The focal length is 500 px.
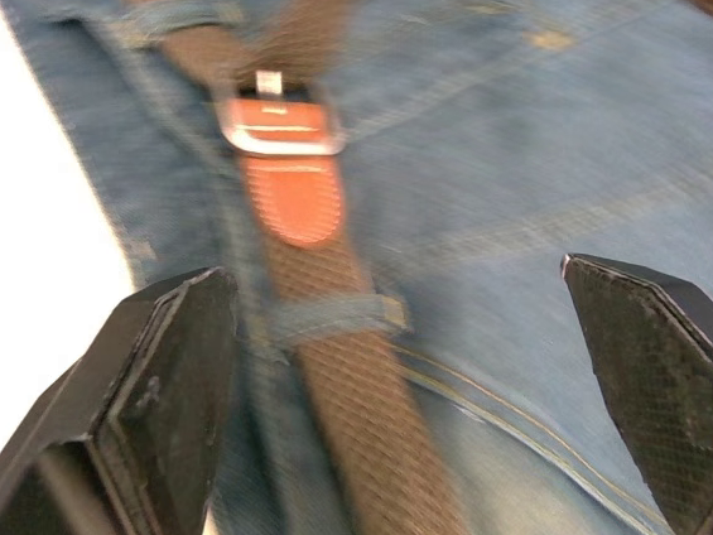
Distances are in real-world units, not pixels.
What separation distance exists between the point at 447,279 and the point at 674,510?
9.7cm

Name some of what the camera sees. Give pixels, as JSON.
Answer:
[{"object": "buckle", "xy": [283, 128]}]

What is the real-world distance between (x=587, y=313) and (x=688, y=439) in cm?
3.1

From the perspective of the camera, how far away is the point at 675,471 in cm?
7.1

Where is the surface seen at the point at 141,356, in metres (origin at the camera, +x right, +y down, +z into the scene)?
(-0.028, 0.011, 0.065)

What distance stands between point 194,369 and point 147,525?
0.021 meters

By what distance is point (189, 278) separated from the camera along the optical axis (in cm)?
8.4

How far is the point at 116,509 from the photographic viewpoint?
0.200 ft

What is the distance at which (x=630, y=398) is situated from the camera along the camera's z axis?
8.0cm

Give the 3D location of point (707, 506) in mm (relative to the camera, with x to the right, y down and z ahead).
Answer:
(47, 32, 66)

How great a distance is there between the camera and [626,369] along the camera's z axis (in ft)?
0.265

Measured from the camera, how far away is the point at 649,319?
0.073 meters

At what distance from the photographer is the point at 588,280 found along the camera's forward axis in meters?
0.093

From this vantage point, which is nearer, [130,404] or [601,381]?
[130,404]

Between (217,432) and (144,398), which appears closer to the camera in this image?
(144,398)

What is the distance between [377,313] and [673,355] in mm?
85

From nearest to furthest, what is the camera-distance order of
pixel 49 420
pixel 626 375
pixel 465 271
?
pixel 49 420
pixel 626 375
pixel 465 271

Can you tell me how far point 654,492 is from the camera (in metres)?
0.076
